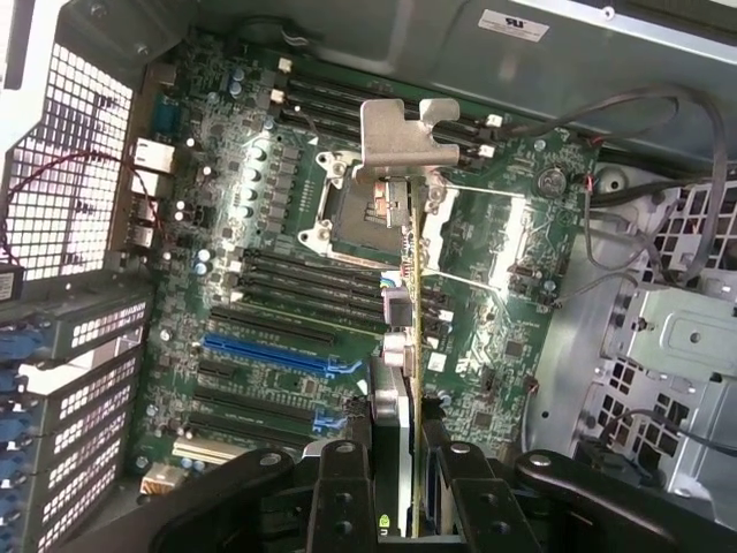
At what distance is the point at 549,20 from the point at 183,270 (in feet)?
0.88

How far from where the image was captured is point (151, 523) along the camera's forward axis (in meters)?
0.08

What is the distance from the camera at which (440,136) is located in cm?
31.2

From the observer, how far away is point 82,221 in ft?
0.82

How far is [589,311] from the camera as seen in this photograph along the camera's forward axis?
1.145ft

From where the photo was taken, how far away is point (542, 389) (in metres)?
0.36

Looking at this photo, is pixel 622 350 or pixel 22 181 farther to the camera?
pixel 622 350

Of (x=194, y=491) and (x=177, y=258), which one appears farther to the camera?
(x=177, y=258)

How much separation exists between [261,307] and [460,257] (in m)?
0.14

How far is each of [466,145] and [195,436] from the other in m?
0.29

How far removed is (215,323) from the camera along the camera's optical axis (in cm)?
32.7

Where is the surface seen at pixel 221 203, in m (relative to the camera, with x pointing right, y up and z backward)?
(-0.102, 0.055, -0.317)

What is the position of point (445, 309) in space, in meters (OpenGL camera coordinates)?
(0.056, -0.019, -0.326)

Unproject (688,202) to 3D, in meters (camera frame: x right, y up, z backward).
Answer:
(0.225, 0.056, -0.314)

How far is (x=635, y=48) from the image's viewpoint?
19.7cm

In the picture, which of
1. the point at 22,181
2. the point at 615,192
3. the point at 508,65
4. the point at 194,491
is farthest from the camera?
the point at 615,192

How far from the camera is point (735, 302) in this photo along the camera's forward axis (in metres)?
0.26

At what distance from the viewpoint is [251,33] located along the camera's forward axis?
29.2 centimetres

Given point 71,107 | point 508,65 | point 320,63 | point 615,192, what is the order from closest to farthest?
point 71,107 → point 508,65 → point 320,63 → point 615,192

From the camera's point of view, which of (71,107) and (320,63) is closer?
(71,107)

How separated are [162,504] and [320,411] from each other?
10.15 inches

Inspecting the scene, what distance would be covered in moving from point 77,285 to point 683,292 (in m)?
0.35

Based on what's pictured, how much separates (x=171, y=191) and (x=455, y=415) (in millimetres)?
260
